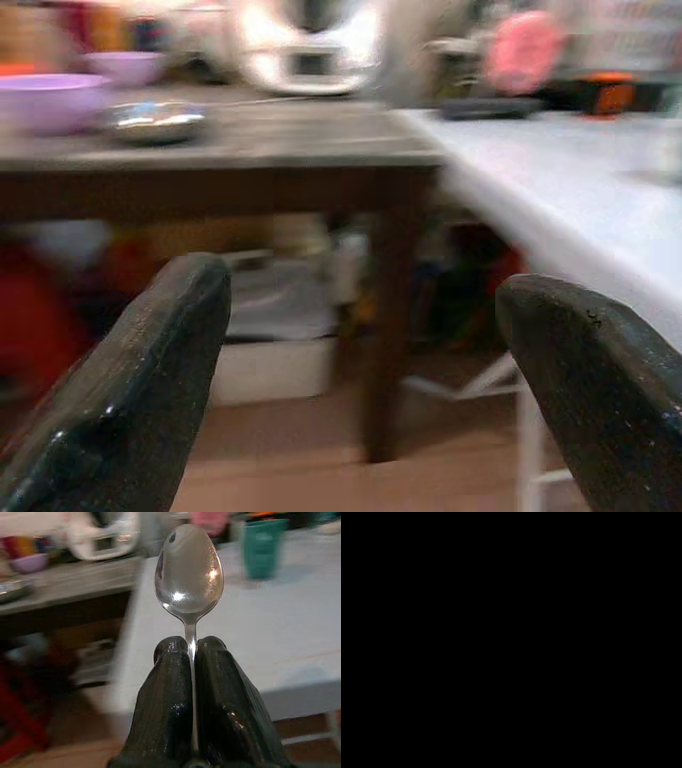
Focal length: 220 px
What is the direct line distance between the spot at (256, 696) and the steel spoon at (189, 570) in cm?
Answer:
7.9cm
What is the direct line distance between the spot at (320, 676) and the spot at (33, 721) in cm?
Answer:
113.0cm
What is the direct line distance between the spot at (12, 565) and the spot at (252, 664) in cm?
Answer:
126.1cm
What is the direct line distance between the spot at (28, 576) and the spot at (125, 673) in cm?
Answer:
96.5cm
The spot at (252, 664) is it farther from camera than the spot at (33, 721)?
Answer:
no
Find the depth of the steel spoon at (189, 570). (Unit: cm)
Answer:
12.1cm
